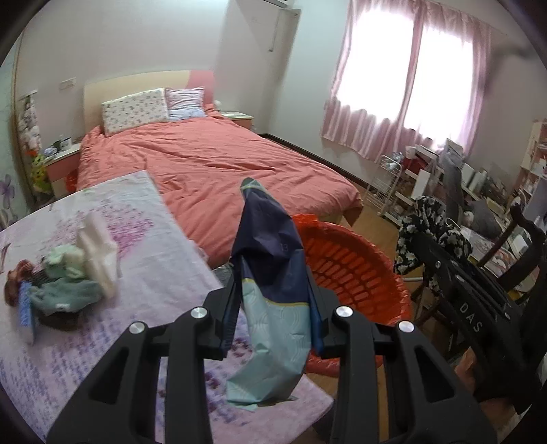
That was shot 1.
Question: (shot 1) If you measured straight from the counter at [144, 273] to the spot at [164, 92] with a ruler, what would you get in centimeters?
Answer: 214

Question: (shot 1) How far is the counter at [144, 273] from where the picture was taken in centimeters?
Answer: 23

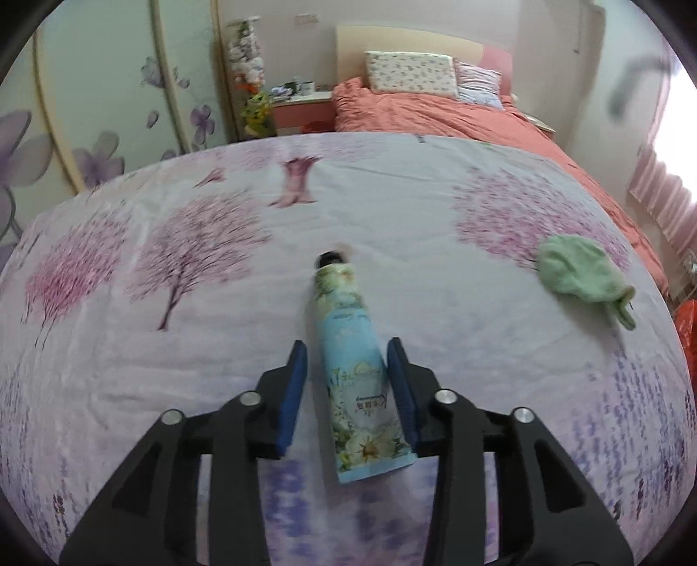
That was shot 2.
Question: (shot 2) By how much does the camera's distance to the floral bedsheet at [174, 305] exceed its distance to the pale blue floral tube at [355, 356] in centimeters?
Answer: 4

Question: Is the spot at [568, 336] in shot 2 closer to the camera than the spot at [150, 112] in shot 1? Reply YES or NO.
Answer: YES

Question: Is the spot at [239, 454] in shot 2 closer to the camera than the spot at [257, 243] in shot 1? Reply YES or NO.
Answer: YES

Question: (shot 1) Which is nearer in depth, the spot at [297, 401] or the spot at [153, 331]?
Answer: spot at [153, 331]

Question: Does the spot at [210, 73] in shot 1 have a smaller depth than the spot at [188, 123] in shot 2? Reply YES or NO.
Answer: NO

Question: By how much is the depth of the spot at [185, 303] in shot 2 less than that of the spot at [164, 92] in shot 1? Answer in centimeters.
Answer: 145

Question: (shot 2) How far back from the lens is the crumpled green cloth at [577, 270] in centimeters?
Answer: 14

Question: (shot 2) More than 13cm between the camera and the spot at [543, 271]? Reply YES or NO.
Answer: YES

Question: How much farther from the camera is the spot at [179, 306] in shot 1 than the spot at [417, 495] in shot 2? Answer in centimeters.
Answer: 12

